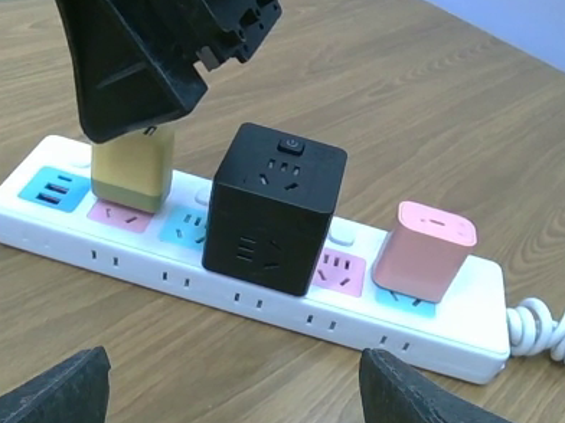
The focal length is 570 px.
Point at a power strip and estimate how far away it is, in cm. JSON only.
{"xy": [45, 213], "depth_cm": 31.0}
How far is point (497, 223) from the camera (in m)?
0.430
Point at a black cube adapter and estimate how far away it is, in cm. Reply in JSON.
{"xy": [276, 187], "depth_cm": 26.5}
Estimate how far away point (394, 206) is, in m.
0.421
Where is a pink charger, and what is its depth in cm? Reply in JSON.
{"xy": [430, 242], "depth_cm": 28.6}
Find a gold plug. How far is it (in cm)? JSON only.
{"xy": [131, 166], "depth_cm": 29.7}
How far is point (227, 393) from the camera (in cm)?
28.9
